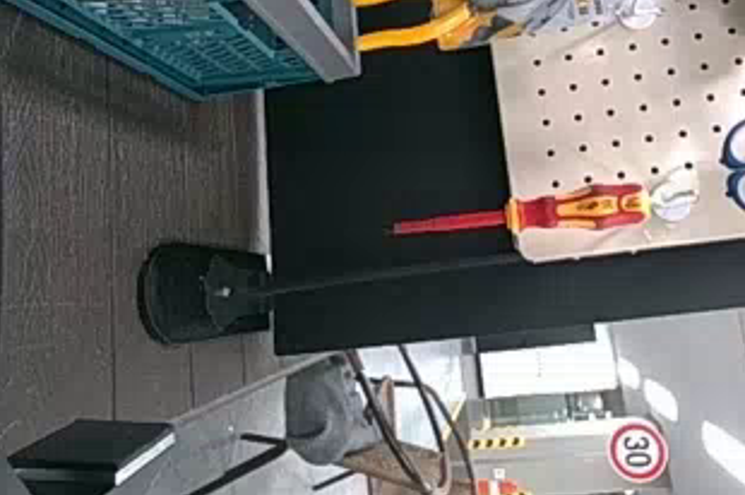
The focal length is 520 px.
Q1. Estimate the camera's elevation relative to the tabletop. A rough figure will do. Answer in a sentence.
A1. The camera is 0.27 m above the tabletop.

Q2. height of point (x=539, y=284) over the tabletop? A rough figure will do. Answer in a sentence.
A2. Measured up from the tabletop, point (x=539, y=284) is at 0.29 m.

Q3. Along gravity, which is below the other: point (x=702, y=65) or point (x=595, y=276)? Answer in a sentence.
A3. Of point (x=702, y=65) and point (x=595, y=276), point (x=595, y=276) is lower.

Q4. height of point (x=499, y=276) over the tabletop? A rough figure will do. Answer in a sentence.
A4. Point (x=499, y=276) is 0.25 m above the tabletop.

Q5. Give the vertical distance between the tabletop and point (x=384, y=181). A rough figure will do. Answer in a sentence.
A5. Point (x=384, y=181) is 0.14 m above the tabletop.

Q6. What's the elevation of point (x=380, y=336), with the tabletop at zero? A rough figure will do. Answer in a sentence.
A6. Point (x=380, y=336) is 0.13 m above the tabletop.

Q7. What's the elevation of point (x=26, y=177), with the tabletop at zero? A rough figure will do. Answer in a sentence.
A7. Relative to the tabletop, the height of point (x=26, y=177) is 0.00 m.

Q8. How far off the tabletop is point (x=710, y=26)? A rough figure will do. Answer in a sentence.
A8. Measured up from the tabletop, point (x=710, y=26) is at 0.46 m.

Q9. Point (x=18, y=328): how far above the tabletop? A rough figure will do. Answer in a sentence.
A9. Measured up from the tabletop, point (x=18, y=328) is at 0.00 m.

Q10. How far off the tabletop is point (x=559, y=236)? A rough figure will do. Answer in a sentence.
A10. Point (x=559, y=236) is 0.31 m above the tabletop.

